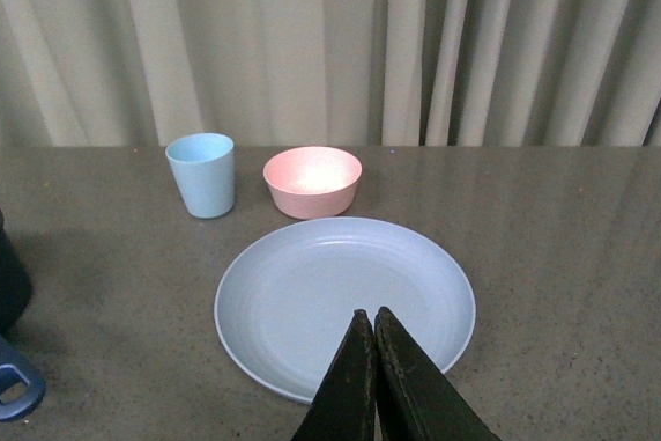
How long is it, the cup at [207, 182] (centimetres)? around 10.5 centimetres
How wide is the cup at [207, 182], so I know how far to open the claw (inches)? around 2.6 inches
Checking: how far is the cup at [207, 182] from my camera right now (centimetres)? around 52.2 centimetres
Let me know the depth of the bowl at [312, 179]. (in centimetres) around 61.4 centimetres
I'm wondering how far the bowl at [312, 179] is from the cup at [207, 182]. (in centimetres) around 14.8 centimetres
